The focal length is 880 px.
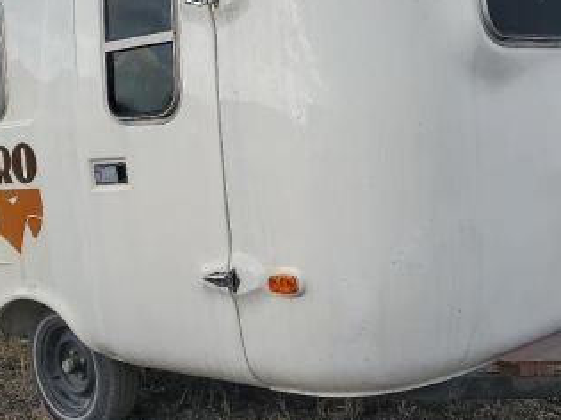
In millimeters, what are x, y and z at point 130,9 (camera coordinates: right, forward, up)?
(-616, 3758, 835)

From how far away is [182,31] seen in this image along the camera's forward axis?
3.50 m

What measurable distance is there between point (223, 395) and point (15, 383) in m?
1.49

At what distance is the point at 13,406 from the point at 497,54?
3553 mm

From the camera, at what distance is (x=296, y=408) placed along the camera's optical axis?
4706 millimetres

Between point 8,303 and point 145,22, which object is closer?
point 145,22

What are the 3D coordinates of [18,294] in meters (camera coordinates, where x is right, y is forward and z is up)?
(-1.31, 4.68, -0.43)

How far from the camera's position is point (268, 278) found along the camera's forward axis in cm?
331

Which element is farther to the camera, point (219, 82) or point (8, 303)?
point (8, 303)

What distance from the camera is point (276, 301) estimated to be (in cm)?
331

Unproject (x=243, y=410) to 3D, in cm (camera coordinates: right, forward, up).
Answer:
(-19, 480, -107)

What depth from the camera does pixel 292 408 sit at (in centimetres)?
470

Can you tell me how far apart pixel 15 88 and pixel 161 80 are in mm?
1110

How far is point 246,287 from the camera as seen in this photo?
339cm

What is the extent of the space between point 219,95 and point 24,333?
2341 millimetres

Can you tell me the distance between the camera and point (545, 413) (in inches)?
178

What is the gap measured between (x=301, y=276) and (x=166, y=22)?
119 cm

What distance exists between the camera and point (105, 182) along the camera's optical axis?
396 centimetres

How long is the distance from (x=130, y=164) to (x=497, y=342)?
1691mm

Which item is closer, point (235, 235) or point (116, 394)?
point (235, 235)

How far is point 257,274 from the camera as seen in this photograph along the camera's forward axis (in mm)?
3353
